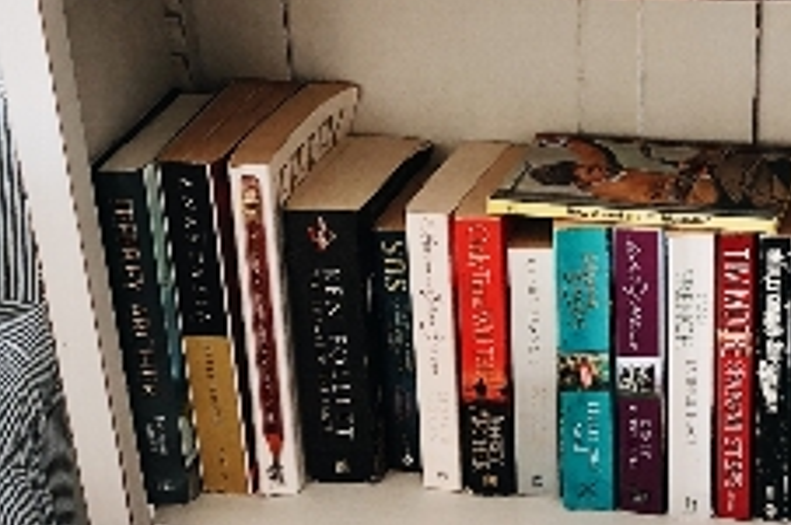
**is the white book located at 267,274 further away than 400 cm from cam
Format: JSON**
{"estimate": false}

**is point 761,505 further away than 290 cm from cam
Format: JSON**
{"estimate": false}

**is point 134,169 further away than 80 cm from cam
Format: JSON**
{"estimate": true}

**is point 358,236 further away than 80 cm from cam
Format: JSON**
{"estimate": true}

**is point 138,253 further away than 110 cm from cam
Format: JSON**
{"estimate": true}

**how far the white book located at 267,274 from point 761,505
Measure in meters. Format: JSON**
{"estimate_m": 0.311}

